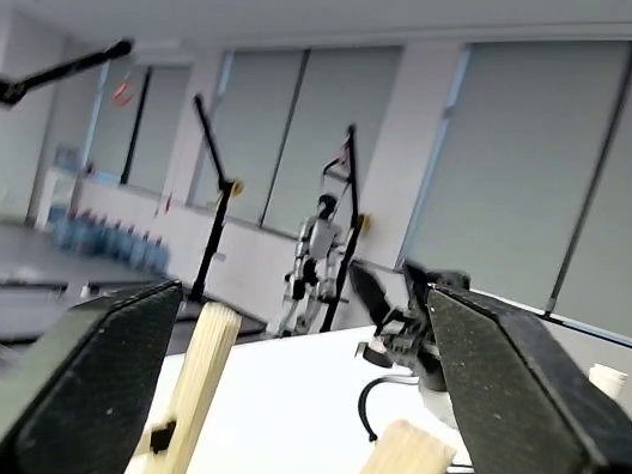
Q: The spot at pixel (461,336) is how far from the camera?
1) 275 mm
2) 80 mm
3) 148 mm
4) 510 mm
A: 2
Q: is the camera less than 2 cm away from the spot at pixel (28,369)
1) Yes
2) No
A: 2
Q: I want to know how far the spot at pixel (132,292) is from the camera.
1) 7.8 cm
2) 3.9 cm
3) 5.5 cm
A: 1
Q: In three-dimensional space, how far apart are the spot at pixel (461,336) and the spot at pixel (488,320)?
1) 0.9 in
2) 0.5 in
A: 2
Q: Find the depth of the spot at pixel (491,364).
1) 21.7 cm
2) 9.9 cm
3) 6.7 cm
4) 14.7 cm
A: 3
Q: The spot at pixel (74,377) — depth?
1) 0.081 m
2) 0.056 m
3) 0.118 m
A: 2
